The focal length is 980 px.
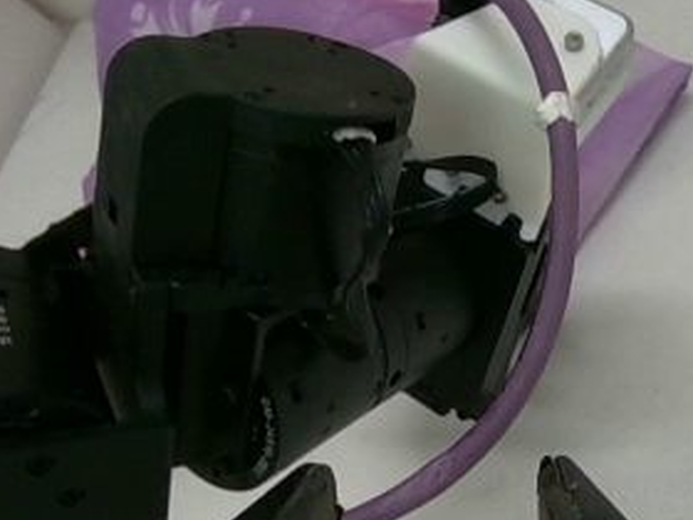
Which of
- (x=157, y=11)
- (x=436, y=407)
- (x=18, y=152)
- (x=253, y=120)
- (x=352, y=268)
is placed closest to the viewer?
(x=253, y=120)

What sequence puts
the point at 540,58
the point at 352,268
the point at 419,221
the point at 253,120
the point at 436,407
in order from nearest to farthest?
the point at 253,120 → the point at 352,268 → the point at 540,58 → the point at 419,221 → the point at 436,407

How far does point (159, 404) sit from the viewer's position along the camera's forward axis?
243 millimetres

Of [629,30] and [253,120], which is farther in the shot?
[629,30]

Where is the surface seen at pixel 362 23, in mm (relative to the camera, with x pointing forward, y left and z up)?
(539, -10, 125)

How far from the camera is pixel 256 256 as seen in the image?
0.237 meters

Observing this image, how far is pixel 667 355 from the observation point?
1.230ft

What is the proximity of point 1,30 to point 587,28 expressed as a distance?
72.7 cm

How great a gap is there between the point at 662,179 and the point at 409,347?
0.604 feet

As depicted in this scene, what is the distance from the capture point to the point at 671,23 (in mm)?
472

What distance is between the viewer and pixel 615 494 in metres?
0.357

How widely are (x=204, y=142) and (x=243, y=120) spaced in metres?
0.010

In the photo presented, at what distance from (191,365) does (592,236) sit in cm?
23.4

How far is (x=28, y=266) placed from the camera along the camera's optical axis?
0.268 metres

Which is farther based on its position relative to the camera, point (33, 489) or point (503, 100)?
point (503, 100)

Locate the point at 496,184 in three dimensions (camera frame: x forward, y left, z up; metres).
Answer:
(0.305, -0.047, 0.023)

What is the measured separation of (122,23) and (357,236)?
448 mm

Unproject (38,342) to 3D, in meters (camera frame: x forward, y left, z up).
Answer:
(0.239, 0.072, -0.020)

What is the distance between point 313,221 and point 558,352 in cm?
20.4

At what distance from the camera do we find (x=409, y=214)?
30.3 centimetres

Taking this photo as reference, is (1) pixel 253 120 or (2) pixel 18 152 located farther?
(2) pixel 18 152

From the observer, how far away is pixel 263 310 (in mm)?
246

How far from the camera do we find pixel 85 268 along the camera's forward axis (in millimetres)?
276
